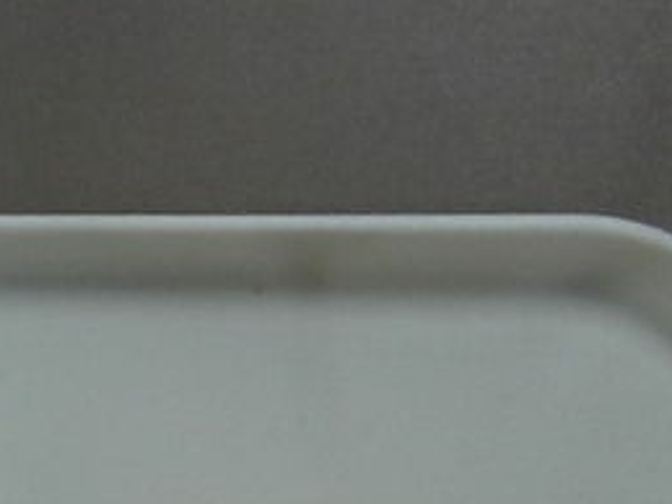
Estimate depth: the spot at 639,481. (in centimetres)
20.0cm
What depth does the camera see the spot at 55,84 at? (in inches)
8.4in
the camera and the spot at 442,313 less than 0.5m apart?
Yes
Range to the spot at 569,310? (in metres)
0.204m
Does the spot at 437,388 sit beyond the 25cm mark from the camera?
No
